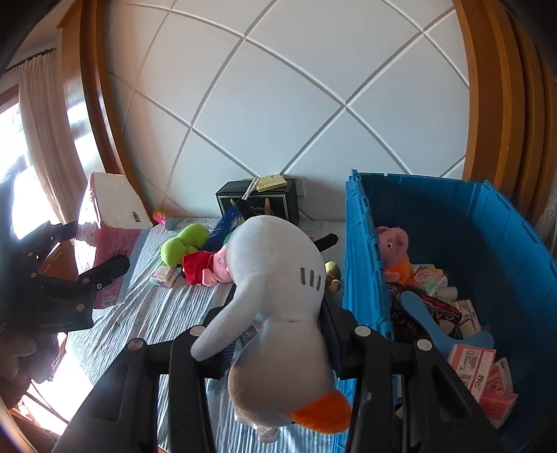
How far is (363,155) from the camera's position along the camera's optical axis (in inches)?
26.07

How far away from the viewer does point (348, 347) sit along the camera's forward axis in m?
0.073

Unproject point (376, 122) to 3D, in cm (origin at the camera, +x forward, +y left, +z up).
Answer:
(57.7, -32.4, 37.0)

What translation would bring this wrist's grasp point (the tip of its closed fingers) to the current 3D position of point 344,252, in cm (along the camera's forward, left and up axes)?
(54.8, -21.5, -1.7)

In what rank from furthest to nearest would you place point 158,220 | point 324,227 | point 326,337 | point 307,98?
point 158,220
point 324,227
point 307,98
point 326,337

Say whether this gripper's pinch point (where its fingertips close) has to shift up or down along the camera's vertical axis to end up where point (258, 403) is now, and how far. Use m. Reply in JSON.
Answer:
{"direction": "down", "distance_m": 0.027}

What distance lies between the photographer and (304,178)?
0.776m

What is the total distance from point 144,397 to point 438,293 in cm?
54.7

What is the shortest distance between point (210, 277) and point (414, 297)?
1.755 ft

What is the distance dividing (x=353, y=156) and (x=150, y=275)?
87.3 cm

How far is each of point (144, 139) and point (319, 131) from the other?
0.834m

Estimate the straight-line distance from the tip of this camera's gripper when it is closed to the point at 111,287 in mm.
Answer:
161

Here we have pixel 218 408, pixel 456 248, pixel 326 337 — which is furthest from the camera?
pixel 456 248

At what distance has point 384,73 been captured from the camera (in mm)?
463

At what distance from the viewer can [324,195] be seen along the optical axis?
797mm

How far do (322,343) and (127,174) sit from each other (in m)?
1.185

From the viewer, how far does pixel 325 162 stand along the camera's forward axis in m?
0.717

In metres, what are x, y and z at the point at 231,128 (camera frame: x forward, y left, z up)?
(0.726, 0.177, 0.407)

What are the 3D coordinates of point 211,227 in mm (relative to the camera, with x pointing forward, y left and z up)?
(940, 301, 41)

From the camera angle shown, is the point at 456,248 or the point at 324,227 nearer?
the point at 456,248

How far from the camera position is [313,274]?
4.05 inches

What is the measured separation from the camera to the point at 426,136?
53.8cm

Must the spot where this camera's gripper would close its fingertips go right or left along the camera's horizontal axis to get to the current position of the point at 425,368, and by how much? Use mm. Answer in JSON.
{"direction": "right", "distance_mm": 51}

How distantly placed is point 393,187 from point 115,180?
52.2 centimetres

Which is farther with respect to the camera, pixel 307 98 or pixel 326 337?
pixel 307 98

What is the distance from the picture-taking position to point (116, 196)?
0.151 meters

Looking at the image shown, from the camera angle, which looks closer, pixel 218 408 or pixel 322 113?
pixel 218 408
